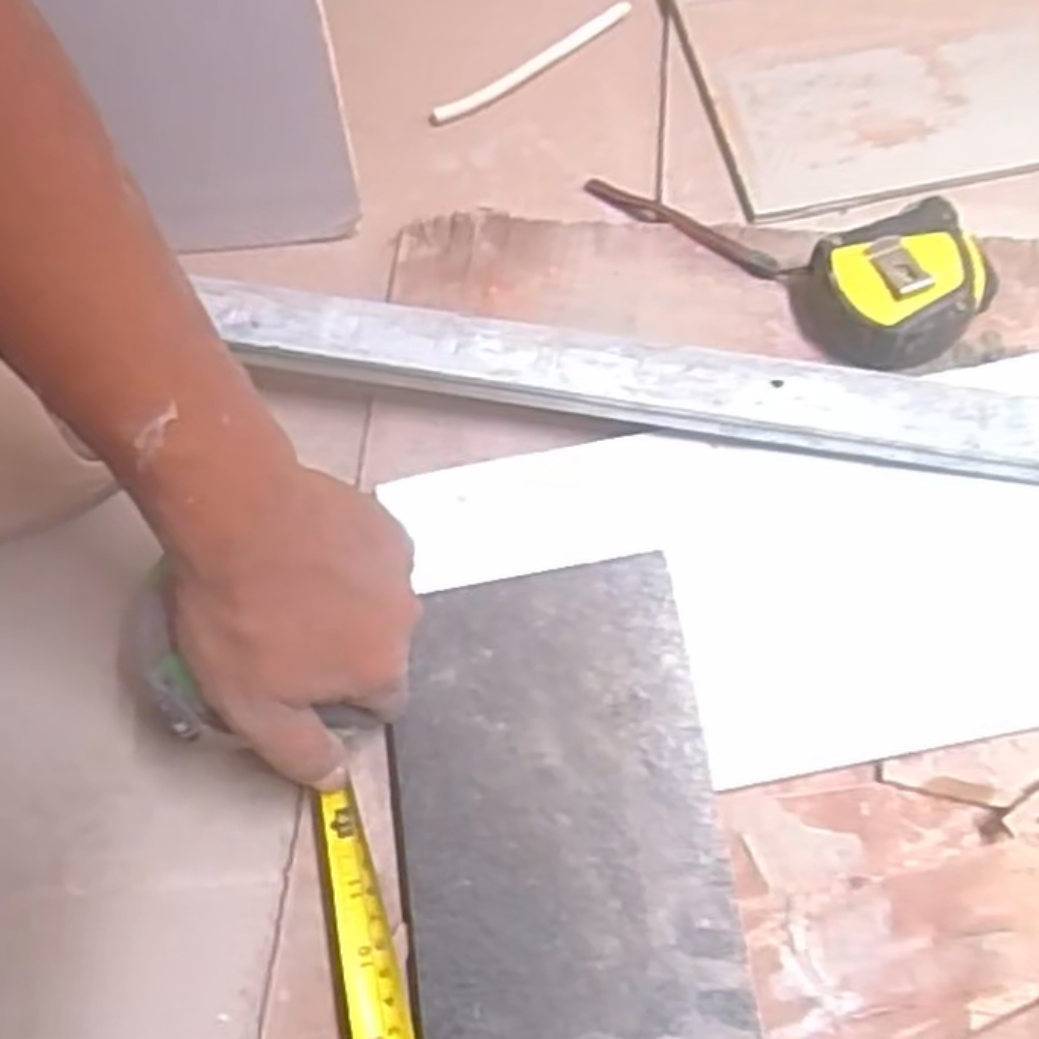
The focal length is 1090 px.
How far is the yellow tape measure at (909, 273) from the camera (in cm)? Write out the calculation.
Edge pixels: (801, 327), (985, 254)
True size ~ 9.3 cm
Size in pixels = sqrt((985 - 801)**2 + (327 - 254)**2) = 198 px
Depth = focal length * true size / size in pixels = 1090 * 9.3 / 198 = 51.2 cm
